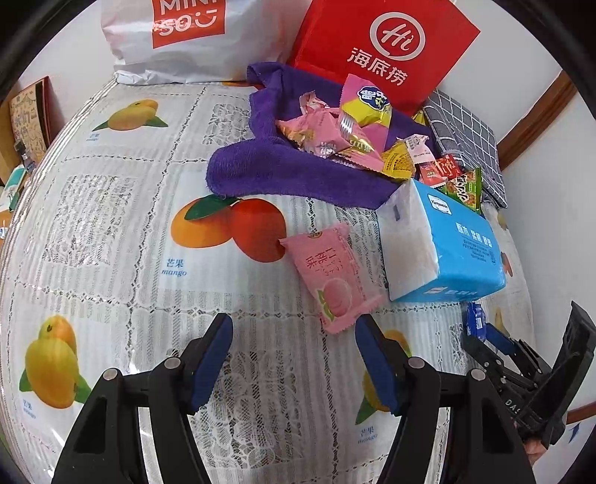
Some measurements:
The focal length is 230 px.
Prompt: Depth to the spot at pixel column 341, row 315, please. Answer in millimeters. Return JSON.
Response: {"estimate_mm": 141}

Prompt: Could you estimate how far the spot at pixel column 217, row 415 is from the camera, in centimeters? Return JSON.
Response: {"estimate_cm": 10.3}

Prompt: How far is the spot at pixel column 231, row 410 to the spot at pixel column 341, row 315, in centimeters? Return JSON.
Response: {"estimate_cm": 9.0}

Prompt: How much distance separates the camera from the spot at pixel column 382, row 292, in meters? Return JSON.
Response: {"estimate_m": 0.177}

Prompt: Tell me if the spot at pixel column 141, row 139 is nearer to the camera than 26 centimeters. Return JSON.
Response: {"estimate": true}

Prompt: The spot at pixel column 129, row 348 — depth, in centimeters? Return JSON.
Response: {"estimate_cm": 10.1}

